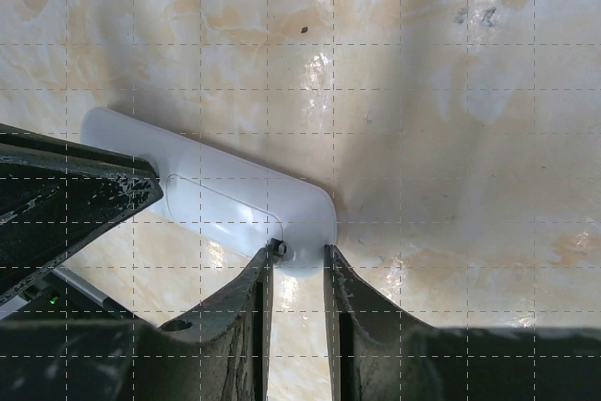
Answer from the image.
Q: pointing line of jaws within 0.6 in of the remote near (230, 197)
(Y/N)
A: N
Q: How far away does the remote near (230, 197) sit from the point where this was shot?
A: 5.7 in
